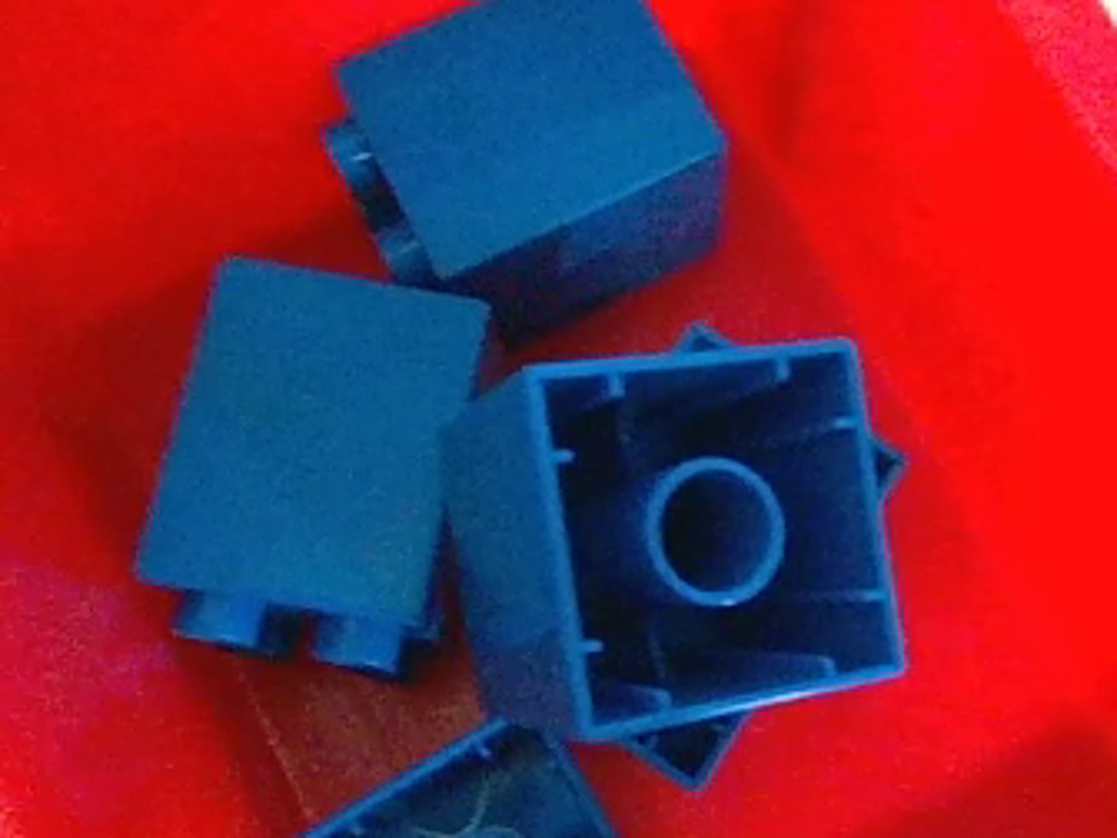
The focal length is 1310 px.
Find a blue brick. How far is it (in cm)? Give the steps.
Location: (300, 503)
Edge pixels: (276, 653), (345, 277)
Span in pixels = √((345 − 276)² + (653 − 277)²) = 382 px
Physical span ≈ 4.6 cm
Depth = focal length × physical span ÷ span in pixels = 1310 × 4.6 ÷ 382 = 15.8 cm
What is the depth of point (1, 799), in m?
0.094
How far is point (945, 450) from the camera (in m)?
0.181
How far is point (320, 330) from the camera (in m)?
0.148
